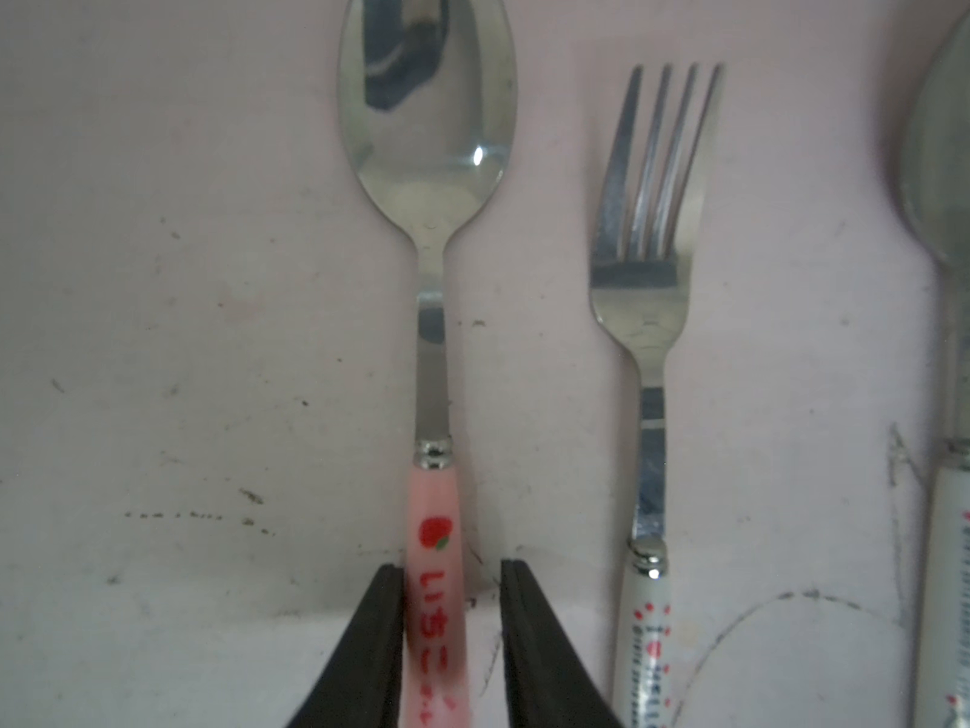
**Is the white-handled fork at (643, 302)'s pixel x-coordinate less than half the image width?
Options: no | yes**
no

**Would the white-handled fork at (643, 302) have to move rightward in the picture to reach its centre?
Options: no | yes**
no

